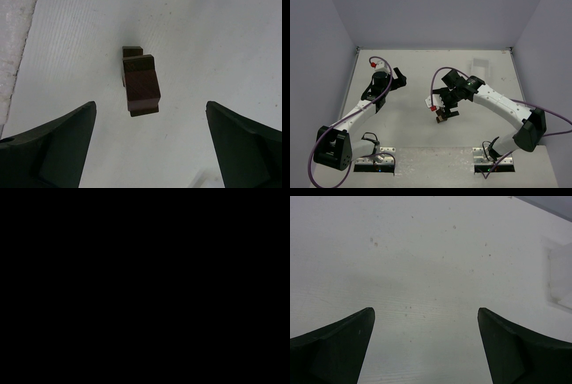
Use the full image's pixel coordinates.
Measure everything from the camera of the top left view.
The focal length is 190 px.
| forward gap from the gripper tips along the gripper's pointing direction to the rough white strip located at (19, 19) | 141 mm |
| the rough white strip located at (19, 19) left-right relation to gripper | left |
